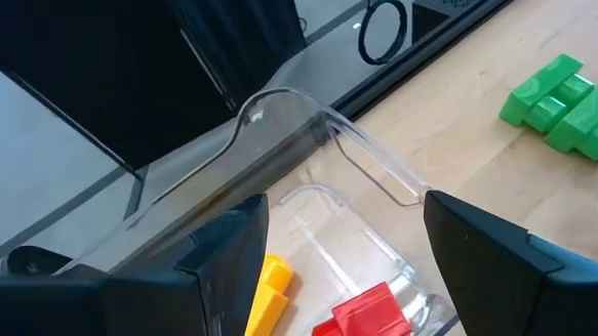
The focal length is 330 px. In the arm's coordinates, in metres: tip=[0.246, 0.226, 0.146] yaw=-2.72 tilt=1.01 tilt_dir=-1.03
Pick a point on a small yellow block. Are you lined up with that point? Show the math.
Small yellow block: pixel (269, 303)
Going straight down, the gripper lands at: (369, 302)
Error right in the picture ~ -0.068 m
Error up in the picture ~ 0.004 m
Picture right, in the arm's axes = (cos(yaw), sin(yaw)) = (cos(-2.72), sin(-2.72)) = (-0.912, -0.409)
Picture up, in the arm's axes = (-sin(yaw), cos(yaw)) = (0.409, -0.912)
Move = error right * picture right + error up * picture up = -0.068 * (-0.912, -0.409) + 0.004 * (0.409, -0.912) = (0.064, 0.024) m
New position = tip + move = (0.246, 0.226) + (0.064, 0.024) = (0.310, 0.250) m
Length of the move = sqrt(0.064**2 + 0.024**2) = 0.068 m
Lined up (within 0.02 m)? 0.068 >= 0.02, so no
